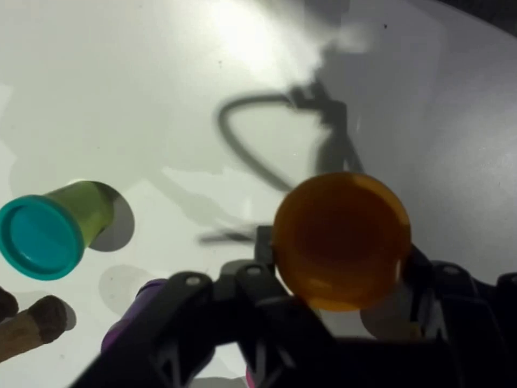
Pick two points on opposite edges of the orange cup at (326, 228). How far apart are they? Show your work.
True size: about 5.1 cm
Endpoints: (286, 194), (393, 285)
Size in pixels = sqrt((393 - 286)^2 + (285 - 194)^2) = 140 px
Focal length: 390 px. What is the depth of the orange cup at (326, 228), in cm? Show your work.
Depth = focal length * true size / size in pixels = 390 * 5.1 / 140 = 14.2 cm
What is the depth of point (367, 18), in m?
0.21
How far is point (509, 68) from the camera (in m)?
0.21
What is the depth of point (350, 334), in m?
0.28
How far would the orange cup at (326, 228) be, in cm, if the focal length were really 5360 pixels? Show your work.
Depth = focal length * true size / size in pixels = 5360 * 5.1 / 140 = 195.3 cm
